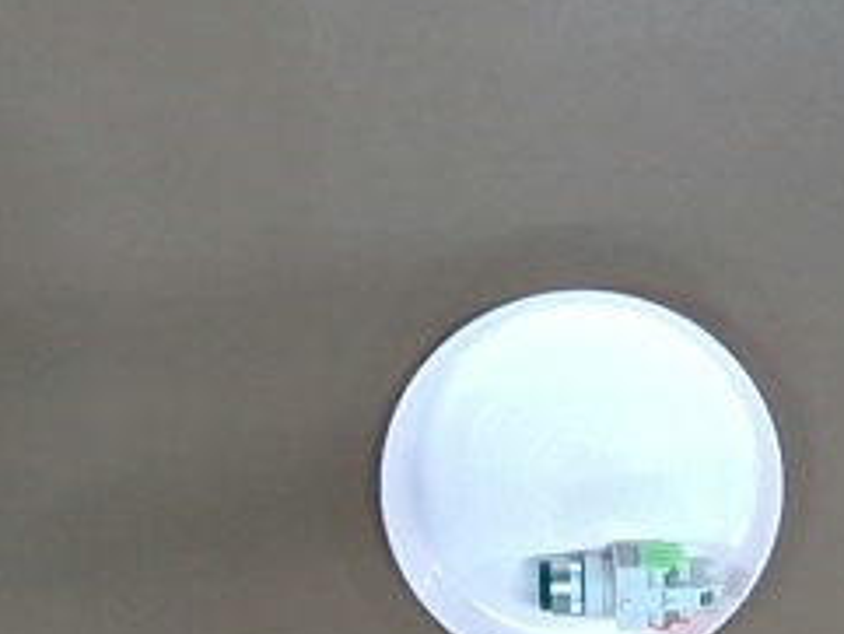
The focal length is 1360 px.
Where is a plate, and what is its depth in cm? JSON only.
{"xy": [576, 422], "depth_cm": 63.0}
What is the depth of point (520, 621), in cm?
63.8
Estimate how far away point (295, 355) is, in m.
0.635
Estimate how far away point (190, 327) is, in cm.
63.5
